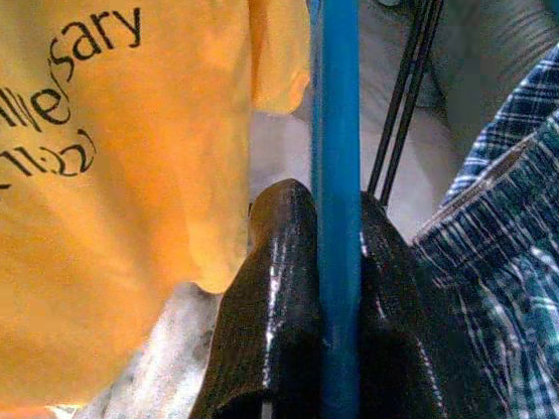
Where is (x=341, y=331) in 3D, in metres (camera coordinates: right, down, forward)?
(0.010, 0.019, 0.063)

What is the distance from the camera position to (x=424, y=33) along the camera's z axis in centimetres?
64.0

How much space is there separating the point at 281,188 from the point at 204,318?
73.4cm

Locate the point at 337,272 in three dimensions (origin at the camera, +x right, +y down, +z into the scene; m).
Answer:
(0.009, 0.010, 0.064)

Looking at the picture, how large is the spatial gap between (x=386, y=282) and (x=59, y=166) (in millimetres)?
250

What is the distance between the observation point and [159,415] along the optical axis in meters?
0.688

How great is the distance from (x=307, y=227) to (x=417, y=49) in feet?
2.255

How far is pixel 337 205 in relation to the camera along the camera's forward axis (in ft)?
0.217

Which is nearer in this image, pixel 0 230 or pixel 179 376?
pixel 0 230

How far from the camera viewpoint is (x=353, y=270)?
2.53 inches

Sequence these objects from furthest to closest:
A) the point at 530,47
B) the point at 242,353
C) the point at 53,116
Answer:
1. the point at 530,47
2. the point at 53,116
3. the point at 242,353

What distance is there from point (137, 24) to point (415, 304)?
0.243 metres

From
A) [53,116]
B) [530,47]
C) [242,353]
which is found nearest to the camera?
[242,353]

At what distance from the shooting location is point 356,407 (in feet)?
0.205

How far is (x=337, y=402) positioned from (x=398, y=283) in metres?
0.020

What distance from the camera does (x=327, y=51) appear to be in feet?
0.229

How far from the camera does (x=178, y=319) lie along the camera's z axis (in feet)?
2.524

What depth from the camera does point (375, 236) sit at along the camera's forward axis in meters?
0.069

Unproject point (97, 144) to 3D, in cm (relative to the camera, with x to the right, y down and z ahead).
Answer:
(-11.9, -4.3, 26.9)

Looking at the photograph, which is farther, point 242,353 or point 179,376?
point 179,376

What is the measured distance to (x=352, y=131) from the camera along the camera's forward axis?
0.069 metres

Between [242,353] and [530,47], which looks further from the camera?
[530,47]
